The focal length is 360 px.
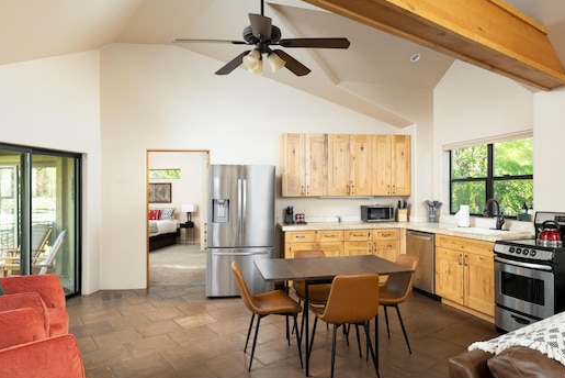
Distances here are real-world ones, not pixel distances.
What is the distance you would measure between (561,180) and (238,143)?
393 centimetres

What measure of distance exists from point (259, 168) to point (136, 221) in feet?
6.46

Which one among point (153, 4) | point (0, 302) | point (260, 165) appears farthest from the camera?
point (260, 165)

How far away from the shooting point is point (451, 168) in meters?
5.41

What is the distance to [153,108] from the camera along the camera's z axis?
5.26m

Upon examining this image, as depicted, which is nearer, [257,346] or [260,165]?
[257,346]

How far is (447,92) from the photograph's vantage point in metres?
5.19

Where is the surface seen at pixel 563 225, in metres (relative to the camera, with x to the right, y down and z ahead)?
(2.56, 0.33, 3.35)

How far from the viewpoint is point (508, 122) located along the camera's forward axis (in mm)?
4286

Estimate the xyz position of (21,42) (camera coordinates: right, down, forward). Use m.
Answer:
(-2.48, -1.39, 3.40)

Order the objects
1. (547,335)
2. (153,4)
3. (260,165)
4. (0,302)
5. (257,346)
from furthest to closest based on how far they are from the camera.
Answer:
(260,165)
(153,4)
(257,346)
(0,302)
(547,335)

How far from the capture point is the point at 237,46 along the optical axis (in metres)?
4.85

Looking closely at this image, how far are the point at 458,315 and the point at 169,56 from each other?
5.09 meters

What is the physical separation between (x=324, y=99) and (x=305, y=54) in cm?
140

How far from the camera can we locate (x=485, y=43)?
2.25m

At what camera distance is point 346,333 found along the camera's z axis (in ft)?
11.5

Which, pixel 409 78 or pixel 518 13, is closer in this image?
pixel 518 13

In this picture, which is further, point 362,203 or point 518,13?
point 362,203

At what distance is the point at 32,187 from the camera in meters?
4.22

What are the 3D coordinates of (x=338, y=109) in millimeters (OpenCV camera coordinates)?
(887, -1267, 5752)

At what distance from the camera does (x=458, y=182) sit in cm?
527

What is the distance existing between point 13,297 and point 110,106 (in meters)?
3.37

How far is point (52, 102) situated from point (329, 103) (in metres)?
3.79
